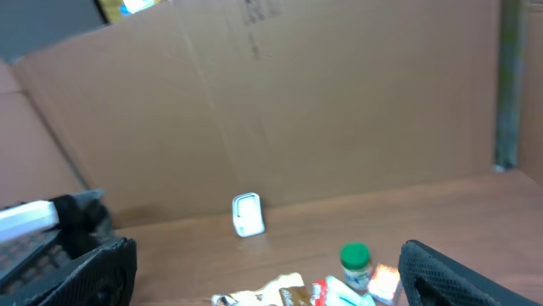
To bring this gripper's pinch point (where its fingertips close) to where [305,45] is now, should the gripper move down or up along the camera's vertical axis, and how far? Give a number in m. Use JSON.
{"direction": "up", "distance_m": 0.332}

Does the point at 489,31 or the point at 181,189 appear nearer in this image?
the point at 489,31

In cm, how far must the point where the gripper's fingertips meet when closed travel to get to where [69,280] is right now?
5.6

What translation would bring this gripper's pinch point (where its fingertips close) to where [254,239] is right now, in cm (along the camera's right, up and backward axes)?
(-4.8, -24.8, -79.4)

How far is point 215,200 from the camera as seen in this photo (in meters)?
1.07

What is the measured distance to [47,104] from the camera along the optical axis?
1.04 meters

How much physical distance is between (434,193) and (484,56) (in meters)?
0.39

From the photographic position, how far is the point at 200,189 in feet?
3.49

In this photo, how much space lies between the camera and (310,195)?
97.8 centimetres

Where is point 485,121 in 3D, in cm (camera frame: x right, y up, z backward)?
(60.6, 8.5, -76.1)

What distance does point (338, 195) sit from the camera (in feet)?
3.13

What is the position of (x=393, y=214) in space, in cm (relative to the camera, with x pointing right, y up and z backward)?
(35.8, -18.1, -79.1)

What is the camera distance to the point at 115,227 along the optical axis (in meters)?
1.26

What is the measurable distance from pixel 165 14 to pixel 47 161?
0.83 m

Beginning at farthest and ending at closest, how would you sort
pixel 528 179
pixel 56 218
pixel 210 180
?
1. pixel 210 180
2. pixel 528 179
3. pixel 56 218

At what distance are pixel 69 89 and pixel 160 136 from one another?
37.5 centimetres

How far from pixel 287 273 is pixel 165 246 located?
0.51m

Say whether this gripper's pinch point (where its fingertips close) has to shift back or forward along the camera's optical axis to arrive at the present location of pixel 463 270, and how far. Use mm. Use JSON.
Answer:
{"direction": "back", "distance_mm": 26}

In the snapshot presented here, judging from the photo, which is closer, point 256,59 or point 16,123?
point 256,59

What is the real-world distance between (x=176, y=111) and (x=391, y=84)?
682 millimetres

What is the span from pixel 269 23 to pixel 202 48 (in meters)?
0.22

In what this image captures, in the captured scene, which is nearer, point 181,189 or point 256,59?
point 256,59

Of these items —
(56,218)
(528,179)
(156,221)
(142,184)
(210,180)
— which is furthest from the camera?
(156,221)

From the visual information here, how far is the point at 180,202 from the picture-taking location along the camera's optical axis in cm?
111.6

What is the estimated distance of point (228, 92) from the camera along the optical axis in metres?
0.87

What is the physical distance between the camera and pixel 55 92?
100.9cm

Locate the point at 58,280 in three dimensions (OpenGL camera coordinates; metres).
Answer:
(-0.049, -0.030, -0.064)
